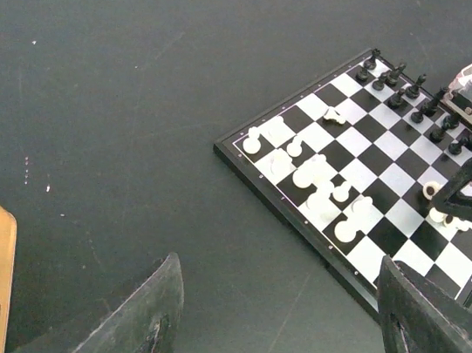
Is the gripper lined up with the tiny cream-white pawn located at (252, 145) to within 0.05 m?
nope

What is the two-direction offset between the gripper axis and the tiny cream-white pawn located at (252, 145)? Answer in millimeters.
32 mm left, 67 mm down

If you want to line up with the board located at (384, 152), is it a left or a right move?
right

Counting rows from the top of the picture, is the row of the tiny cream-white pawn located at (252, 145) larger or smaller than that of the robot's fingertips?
smaller

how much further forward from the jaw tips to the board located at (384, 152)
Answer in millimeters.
282 mm

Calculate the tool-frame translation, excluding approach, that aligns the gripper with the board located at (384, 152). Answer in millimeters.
113 mm right, 88 mm down

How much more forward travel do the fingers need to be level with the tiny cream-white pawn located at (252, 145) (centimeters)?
25.1 cm

